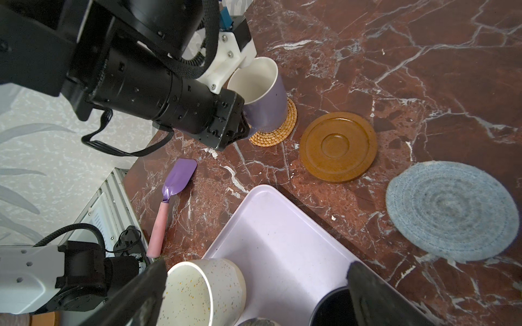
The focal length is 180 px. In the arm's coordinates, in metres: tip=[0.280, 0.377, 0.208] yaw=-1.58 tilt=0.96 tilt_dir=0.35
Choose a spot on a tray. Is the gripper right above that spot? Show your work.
Tray: at (292, 262)
Where the gripper would land: (315, 256)
Offset right in the image ≈ -0.033 m
Offset up in the image ≈ -0.007 m
Image right, in the arm's axes = (cos(yaw), sin(yaw)) = (cos(-1.58), sin(-1.58)) = (-0.009, -1.000)
Image up, in the arm's axes = (-sin(yaw), cos(yaw)) = (1.000, -0.009)
Move = offset right · image right + offset up · image up = -0.033 · (-0.009, -1.000) + (-0.007) · (1.000, -0.009) = (-0.007, 0.033) m
Goal = tip + move = (0.280, 0.377) + (-0.007, 0.033) = (0.273, 0.410) m
Distance to move = √((-0.007)² + 0.033²) = 0.034 m
Lined up (within 0.02 m)? 0.034 ≥ 0.02, so no
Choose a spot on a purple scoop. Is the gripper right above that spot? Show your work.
Purple scoop: at (183, 169)
Where the gripper would land: (315, 256)
Offset right in the image ≈ -0.260 m
Offset up in the image ≈ 0.165 m
Image right, in the arm's axes = (cos(yaw), sin(yaw)) = (cos(-1.58), sin(-1.58)) = (-0.009, -1.000)
Image up, in the arm's axes = (-sin(yaw), cos(yaw)) = (1.000, -0.009)
Move = offset right · image right + offset up · image up = -0.260 · (-0.009, -1.000) + 0.165 · (1.000, -0.009) = (0.167, 0.259) m
Goal = tip + move = (0.280, 0.377) + (0.167, 0.259) = (0.447, 0.636) m
Distance to move = √(0.167² + 0.259²) = 0.308 m
Lined up (within 0.02 m)? 0.308 ≥ 0.02, so no
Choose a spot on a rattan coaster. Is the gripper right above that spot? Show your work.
Rattan coaster: at (265, 139)
Where the gripper would land: (315, 256)
Offset right in the image ≈ -0.065 m
Offset up in the image ≈ 0.187 m
Image right, in the arm's axes = (cos(yaw), sin(yaw)) = (cos(-1.58), sin(-1.58)) = (-0.009, -1.000)
Image up, in the arm's axes = (-sin(yaw), cos(yaw)) = (1.000, -0.009)
Move = offset right · image right + offset up · image up = -0.065 · (-0.009, -1.000) + 0.187 · (1.000, -0.009) = (0.188, 0.063) m
Goal = tip + move = (0.280, 0.377) + (0.188, 0.063) = (0.468, 0.440) m
Distance to move = √(0.188² + 0.063²) = 0.198 m
Lined up (within 0.02 m)? 0.198 ≥ 0.02, so no
